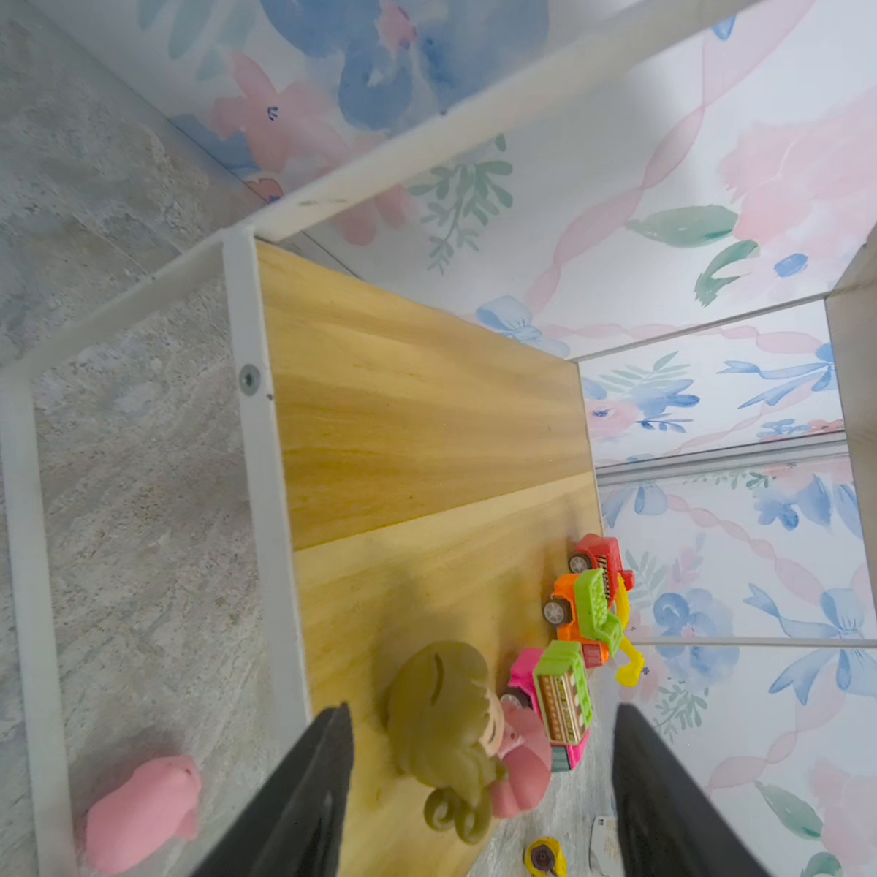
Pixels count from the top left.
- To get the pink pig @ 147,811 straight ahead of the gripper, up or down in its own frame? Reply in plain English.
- Move down.
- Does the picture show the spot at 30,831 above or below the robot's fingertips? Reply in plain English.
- The spot at 30,831 appears below the robot's fingertips in the picture.
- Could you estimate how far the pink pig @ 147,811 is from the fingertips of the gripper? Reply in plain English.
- 20.3 centimeters away.
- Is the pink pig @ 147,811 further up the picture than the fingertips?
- No.
